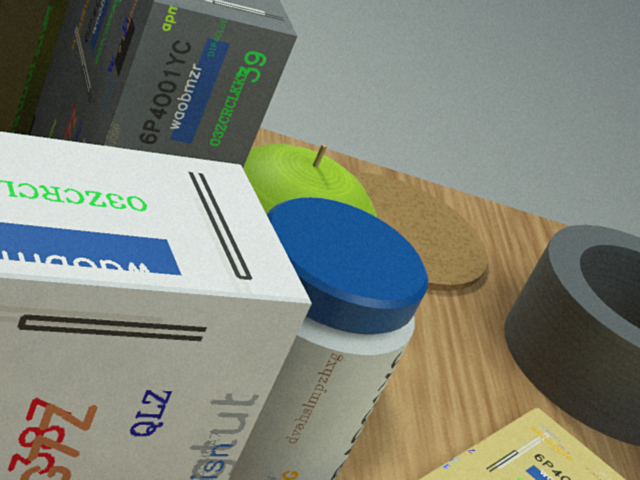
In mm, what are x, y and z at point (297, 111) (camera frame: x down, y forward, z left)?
(-289, 2962, 51)

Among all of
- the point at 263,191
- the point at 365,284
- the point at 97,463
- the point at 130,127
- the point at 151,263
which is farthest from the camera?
the point at 263,191

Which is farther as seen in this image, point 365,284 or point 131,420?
point 365,284

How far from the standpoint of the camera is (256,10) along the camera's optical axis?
38.1cm

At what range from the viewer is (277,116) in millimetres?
2904

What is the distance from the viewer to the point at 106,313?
29.8 centimetres

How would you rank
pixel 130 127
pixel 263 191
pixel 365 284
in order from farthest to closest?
pixel 263 191 > pixel 365 284 > pixel 130 127

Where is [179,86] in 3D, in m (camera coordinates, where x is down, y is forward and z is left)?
(-0.044, 0.379, 0.040)

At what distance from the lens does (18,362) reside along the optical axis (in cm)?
29.9

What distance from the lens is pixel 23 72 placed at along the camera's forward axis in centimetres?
46.9

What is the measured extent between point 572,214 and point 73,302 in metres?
2.848

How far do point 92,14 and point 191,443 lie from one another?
0.157 meters

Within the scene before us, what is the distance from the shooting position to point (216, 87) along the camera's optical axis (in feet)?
1.254

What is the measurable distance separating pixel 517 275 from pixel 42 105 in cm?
30.6

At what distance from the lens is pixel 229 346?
1.044 feet

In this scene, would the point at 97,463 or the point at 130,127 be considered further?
the point at 130,127

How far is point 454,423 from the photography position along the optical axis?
562 mm

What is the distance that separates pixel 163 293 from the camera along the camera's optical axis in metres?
0.300

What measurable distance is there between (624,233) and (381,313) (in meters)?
0.268

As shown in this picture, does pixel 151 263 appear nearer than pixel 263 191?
Yes

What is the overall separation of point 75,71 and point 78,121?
0.076 feet

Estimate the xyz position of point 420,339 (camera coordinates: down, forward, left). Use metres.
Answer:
(0.046, 0.605, -0.046)
